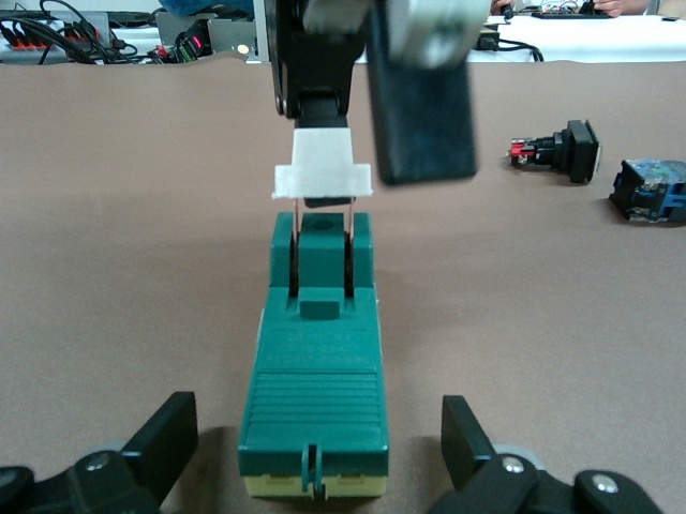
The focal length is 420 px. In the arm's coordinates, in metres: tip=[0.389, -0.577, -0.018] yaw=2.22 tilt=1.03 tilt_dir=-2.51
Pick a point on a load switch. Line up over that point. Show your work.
Load switch: at (317, 364)
Going straight down, the gripper lands at: (320, 418)
Offset right in the image ≈ 0.001 m
Offset up in the image ≈ -0.004 m
Image right, in the arm's axes = (cos(yaw), sin(yaw)) = (cos(2.22), sin(2.22)) = (-0.605, 0.797)
Image up, in the arm's axes = (-sin(yaw), cos(yaw)) = (-0.797, -0.605)
Move = offset right × image right + offset up × image up = 0.001 × (-0.605, 0.797) + (-0.004) × (-0.797, -0.605) = (0.003, 0.003) m
New position = tip + move = (0.389, -0.577) + (0.003, 0.003) = (0.392, -0.574) m
Length of the move = √(0.003² + 0.003²) = 0.004 m
Lined up before the move (within 0.02 m)? 0.004 < 0.02, so yes
